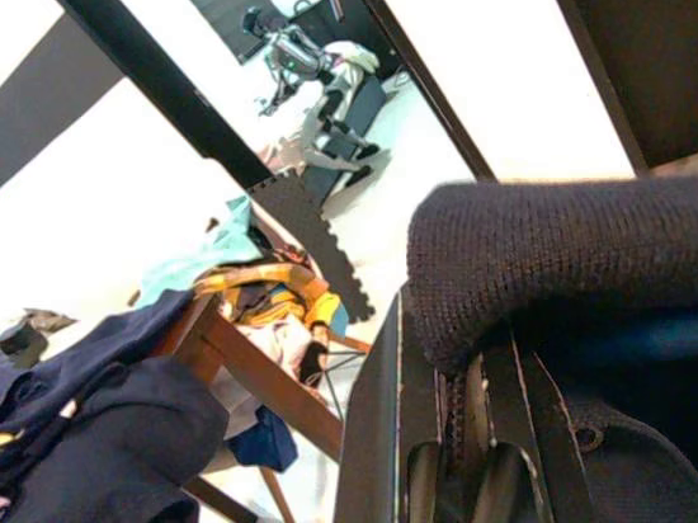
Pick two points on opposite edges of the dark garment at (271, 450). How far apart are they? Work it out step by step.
Actual span ~ 9.1 cm
Endpoints: (249, 429), (287, 466)
Span in pixels = sqrt((287 - 249)**2 + (466 - 429)**2) = 53 px
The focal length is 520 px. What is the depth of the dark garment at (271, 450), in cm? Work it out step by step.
Distance from the camera = focal length * actual span / span in pixels = 520 * 9.1 / 53 = 89.3 cm
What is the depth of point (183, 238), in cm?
113.5
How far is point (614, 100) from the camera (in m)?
1.153
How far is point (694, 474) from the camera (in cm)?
8.8
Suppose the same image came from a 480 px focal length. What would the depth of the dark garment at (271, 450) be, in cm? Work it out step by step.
Distance from the camera = focal length * actual span / span in pixels = 480 * 9.1 / 53 = 82.4 cm
